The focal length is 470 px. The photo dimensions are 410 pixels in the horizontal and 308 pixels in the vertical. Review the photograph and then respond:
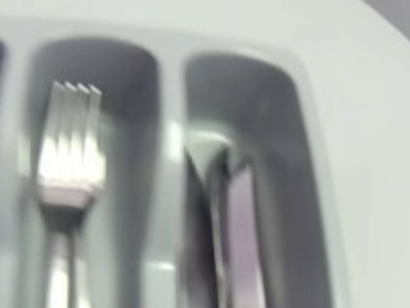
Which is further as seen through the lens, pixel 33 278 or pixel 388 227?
pixel 388 227

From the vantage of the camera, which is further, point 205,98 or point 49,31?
point 205,98

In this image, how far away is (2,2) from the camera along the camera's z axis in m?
0.269

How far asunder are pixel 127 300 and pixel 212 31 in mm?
191

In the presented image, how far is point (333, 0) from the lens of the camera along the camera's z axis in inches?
14.79

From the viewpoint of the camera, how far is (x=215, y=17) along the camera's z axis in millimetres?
314

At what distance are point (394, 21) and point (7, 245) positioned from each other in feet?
2.061

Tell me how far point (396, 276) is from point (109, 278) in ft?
0.536

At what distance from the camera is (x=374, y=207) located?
26.7 centimetres

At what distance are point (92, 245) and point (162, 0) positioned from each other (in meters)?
0.185

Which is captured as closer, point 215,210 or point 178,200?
point 178,200

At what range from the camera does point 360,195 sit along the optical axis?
268mm

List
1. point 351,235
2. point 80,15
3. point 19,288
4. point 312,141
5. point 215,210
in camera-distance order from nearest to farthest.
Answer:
point 19,288
point 312,141
point 215,210
point 351,235
point 80,15

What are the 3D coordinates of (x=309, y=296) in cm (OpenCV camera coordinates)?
(4.3, 5.6, 17.9)

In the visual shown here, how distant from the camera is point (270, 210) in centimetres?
21.8

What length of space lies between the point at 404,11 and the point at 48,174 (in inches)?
23.19

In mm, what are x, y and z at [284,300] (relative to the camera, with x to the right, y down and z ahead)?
(36, 63, 194)

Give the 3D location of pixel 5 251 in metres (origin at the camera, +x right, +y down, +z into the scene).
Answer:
(-0.076, 0.036, 0.162)

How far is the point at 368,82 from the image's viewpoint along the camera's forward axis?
1.076ft

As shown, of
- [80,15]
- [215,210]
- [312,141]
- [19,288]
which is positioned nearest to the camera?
[19,288]

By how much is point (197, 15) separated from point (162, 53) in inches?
4.87

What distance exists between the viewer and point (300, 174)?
20.1 centimetres

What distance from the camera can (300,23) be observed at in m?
0.340
